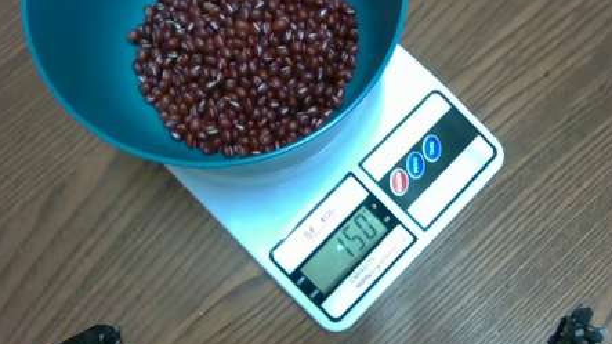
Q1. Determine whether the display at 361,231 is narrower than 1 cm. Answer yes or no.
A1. No

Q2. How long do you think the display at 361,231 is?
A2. close to 5.1 cm

